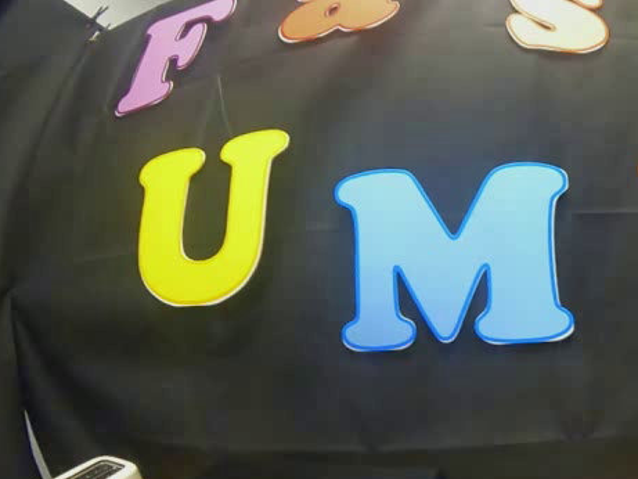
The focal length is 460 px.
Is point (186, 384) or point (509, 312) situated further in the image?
point (186, 384)

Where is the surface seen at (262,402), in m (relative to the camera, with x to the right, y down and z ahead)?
(-0.104, 0.262, 0.636)

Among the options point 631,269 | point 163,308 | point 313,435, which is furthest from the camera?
point 163,308

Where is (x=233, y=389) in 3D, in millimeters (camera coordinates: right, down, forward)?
(-151, 244, 655)

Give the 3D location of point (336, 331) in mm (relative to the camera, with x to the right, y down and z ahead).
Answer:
(23, 142, 607)

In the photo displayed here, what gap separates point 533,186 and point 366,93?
30.6cm

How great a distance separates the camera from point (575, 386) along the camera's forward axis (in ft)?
1.575

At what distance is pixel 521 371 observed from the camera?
51.1 centimetres

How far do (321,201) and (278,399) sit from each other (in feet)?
1.068

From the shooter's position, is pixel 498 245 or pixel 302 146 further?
pixel 302 146

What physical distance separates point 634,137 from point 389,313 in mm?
452

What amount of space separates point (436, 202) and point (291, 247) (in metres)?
0.218

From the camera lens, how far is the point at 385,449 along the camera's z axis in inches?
22.10

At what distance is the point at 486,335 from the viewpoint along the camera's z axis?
53.1cm

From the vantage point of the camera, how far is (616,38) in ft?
1.789

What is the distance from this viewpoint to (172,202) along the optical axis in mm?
738

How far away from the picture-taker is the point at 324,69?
69.6cm

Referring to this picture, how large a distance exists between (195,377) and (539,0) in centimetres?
89.2

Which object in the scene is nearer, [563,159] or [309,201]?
[563,159]

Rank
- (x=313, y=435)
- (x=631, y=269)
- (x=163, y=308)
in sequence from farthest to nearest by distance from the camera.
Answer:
1. (x=163, y=308)
2. (x=313, y=435)
3. (x=631, y=269)

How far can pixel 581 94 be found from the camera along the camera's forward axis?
54.4 centimetres

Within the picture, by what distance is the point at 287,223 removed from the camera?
0.659 m

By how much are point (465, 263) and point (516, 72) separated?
0.342m
